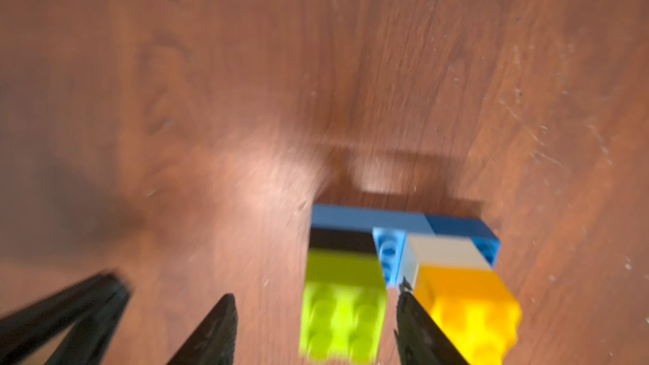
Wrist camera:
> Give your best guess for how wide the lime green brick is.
I'd estimate 3 centimeters.
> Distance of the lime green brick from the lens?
Approximately 9 centimeters.
